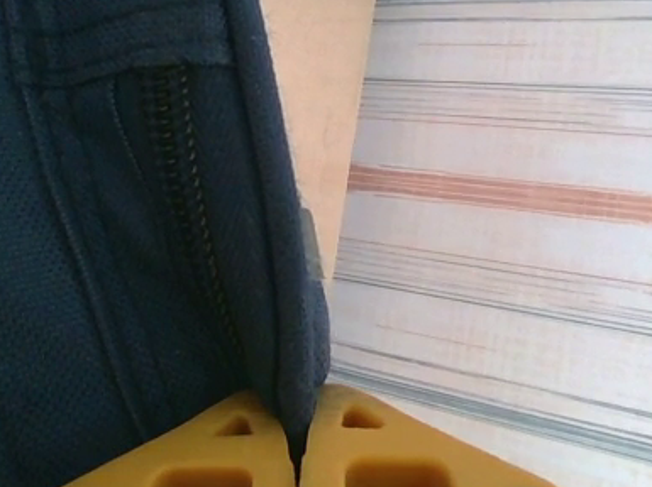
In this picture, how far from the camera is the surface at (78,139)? 0.084m
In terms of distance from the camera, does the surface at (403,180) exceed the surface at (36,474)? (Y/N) Y
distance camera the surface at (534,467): 0.685m
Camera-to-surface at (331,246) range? 0.692m
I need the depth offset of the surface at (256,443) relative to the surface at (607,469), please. -0.581m
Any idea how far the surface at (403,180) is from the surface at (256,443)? 0.691m
